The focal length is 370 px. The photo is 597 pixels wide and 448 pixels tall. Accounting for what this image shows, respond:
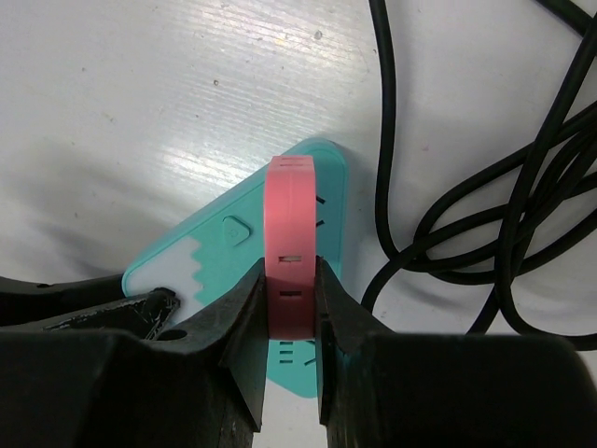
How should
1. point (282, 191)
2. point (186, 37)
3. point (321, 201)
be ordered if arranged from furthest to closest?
point (186, 37) → point (321, 201) → point (282, 191)

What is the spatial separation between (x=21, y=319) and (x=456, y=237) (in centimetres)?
25.3

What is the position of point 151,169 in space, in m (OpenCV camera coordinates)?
(-0.099, -0.034, 0.234)

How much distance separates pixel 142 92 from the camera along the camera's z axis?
220 millimetres

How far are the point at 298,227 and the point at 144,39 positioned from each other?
0.169 metres

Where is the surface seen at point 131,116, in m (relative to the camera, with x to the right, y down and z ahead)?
(-0.108, -0.066, 0.226)

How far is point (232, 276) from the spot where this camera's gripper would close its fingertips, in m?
0.054

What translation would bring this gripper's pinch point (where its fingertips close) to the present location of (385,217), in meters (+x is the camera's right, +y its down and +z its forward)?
(0.049, -0.021, 0.049)

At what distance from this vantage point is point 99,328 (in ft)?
0.598

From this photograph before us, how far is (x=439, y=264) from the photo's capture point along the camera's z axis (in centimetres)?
19.6

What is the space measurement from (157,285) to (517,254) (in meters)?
0.187

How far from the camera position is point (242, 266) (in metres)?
0.190

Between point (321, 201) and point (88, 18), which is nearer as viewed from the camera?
point (321, 201)

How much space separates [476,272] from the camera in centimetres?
20.7

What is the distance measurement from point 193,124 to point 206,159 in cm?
2.2

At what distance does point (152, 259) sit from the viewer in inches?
7.42

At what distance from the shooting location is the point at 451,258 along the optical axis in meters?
0.195

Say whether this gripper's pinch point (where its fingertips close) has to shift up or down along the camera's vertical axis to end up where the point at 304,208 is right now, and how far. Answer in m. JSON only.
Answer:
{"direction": "up", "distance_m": 0.023}

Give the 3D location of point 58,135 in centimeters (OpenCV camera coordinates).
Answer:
(-16.5, -5.7, 24.1)

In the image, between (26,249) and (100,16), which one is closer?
(100,16)

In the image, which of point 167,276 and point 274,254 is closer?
point 274,254

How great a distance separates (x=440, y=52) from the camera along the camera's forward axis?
180 millimetres

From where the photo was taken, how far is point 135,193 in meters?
0.241

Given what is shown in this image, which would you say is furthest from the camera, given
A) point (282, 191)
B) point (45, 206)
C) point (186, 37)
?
point (45, 206)

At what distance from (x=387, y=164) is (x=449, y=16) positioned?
0.249ft

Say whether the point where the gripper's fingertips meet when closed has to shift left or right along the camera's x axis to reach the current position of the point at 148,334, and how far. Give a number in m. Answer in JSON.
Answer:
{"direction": "left", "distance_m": 0.076}
